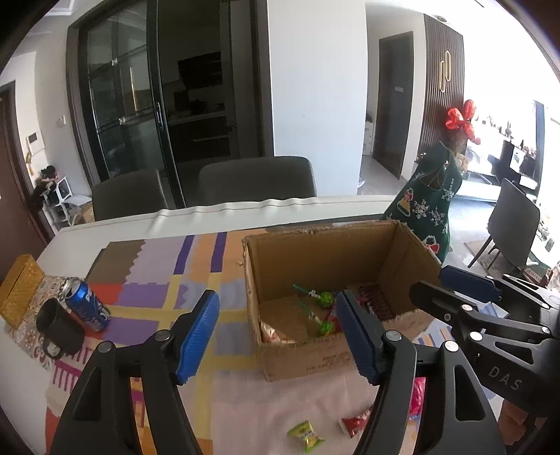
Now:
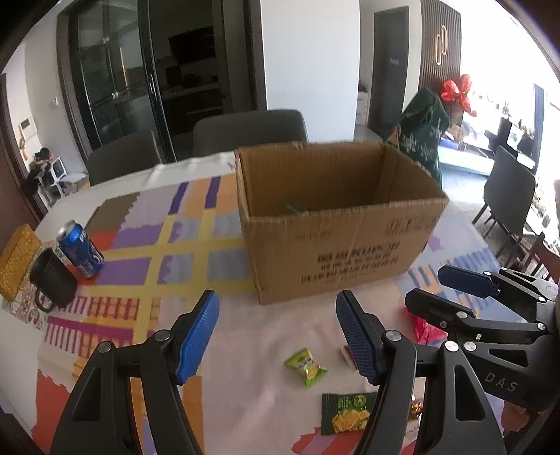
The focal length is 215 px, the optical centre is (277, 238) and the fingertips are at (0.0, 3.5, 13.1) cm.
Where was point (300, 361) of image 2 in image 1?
[301, 432]
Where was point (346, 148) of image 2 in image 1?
[357, 230]
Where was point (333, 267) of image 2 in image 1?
[336, 359]
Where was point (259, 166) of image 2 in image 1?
[268, 252]
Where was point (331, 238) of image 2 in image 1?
[337, 349]
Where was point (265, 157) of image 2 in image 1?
[273, 244]
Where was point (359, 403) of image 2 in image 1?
out of view
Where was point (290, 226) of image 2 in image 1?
[299, 349]
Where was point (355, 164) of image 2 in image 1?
[364, 246]
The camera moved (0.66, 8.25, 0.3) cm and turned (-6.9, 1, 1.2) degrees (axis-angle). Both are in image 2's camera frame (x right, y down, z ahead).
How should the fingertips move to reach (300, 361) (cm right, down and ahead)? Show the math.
Match in image 1: (301, 432)
Lens distortion: too large to triangulate
Estimated depth ≈ 21.2 cm
Right of the camera ≈ 2.6 cm
Down from the camera ≈ 13.8 cm
From the fingertips = (right, down, depth) - fingertips = (2.6, 13.8, 21.2) - (0.0, 3.5, 13.1) = (2.6, 10.3, 8.1) cm
Would closing now pinch that exact spot? no
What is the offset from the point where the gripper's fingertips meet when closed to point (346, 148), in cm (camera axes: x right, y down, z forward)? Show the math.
Match in image 1: (357, 230)
Lens distortion: too large to triangulate
Estimated depth ≈ 27.9 cm
Right of the camera ≈ 10.0 cm
Down from the camera ≈ -12.8 cm
From the fingertips = (right, down, depth) - fingertips = (10.0, -12.8, 27.9) - (0.0, 3.5, 13.1) = (10.0, -16.3, 14.8) cm
Would closing now pinch that exact spot? no
